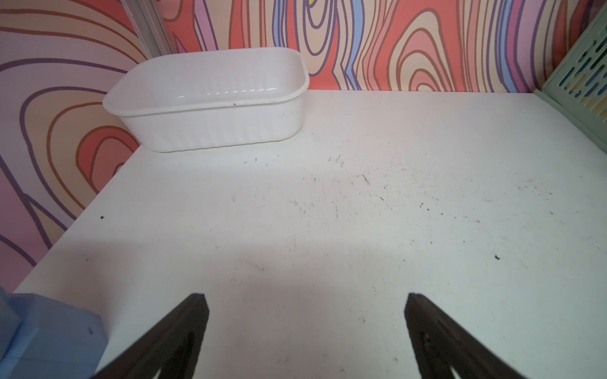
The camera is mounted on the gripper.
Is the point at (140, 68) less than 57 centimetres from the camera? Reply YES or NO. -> YES.
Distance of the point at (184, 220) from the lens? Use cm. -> Approximately 22 centimetres.
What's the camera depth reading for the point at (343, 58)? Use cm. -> Approximately 39 centimetres.
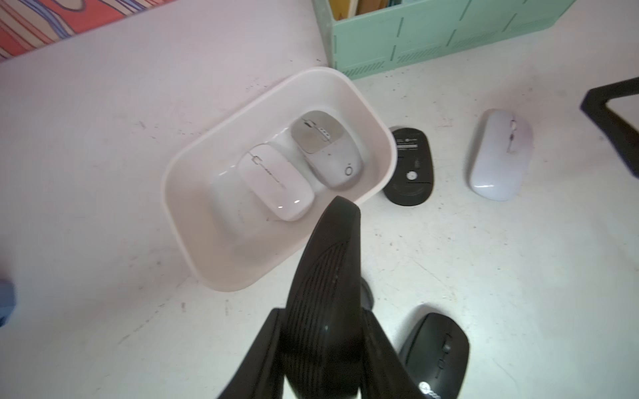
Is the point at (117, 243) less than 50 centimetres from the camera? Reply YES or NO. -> YES.
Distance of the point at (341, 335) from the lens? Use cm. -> Approximately 7 centimetres.
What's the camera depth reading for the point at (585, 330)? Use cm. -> Approximately 24 centimetres.
